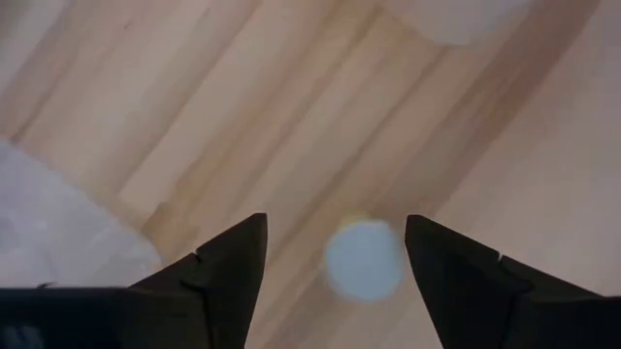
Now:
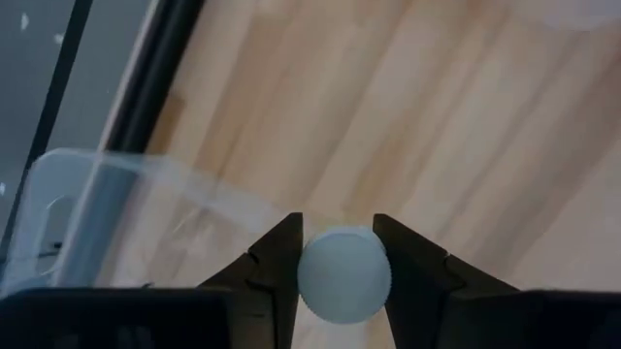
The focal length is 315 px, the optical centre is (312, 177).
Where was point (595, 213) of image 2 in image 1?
hidden
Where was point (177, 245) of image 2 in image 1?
out of view
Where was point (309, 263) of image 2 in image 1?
moved
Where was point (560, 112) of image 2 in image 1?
[408, 133]
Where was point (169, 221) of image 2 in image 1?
out of view
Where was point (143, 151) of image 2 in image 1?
out of view
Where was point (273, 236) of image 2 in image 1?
on the gripper
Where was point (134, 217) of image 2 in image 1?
out of view
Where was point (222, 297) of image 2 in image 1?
on the gripper
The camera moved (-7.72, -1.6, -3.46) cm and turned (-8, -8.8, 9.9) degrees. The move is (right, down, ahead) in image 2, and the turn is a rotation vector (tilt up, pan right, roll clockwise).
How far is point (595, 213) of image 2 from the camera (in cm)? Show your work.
In image 1: hidden, so can't triangulate
Estimated depth ≈ 18.3 cm
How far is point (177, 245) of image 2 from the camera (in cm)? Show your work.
In image 1: out of view, so can't triangulate
Estimated depth ≈ 23.9 cm
